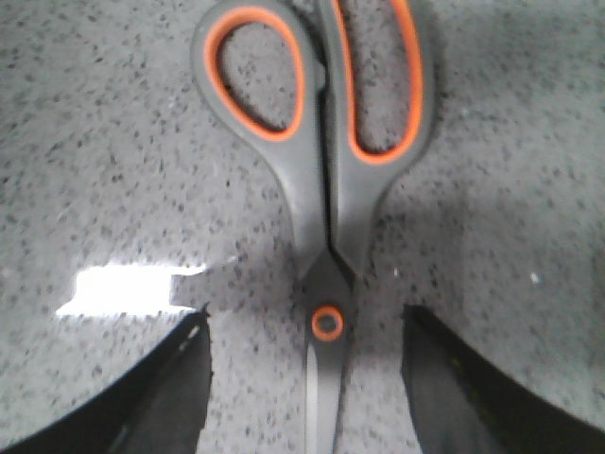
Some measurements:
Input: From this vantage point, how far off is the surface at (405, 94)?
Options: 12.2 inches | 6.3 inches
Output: 6.3 inches
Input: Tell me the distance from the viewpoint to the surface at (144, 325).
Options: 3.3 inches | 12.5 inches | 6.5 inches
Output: 6.5 inches
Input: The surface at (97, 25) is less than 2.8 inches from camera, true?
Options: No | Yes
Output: No
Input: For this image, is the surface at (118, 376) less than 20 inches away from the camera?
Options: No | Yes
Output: Yes
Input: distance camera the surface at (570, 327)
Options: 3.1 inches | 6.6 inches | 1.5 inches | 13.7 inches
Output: 6.6 inches
